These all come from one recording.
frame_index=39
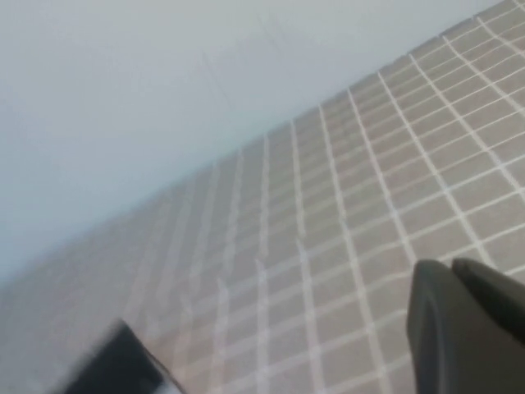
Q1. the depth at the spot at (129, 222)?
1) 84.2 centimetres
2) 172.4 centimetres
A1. 1

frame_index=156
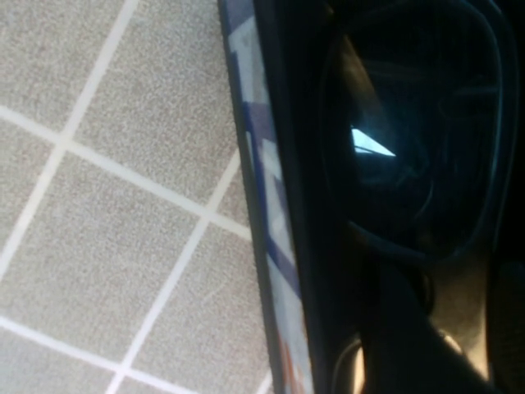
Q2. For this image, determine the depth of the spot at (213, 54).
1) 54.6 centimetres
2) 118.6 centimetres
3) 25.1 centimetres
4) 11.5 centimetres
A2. 4

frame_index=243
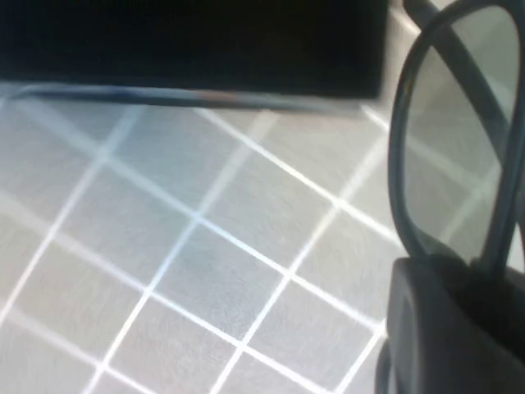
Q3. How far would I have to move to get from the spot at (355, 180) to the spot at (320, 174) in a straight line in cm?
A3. 1.7 centimetres

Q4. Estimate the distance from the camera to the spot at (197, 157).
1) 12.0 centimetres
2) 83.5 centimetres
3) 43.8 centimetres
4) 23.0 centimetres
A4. 4

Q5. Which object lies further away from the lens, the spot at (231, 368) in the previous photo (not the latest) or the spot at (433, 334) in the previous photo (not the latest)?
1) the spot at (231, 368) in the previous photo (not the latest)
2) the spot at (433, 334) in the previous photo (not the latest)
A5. 1

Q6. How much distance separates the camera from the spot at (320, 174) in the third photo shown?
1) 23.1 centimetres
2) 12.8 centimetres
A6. 1

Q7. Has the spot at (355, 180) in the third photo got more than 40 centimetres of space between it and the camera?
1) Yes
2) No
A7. 2

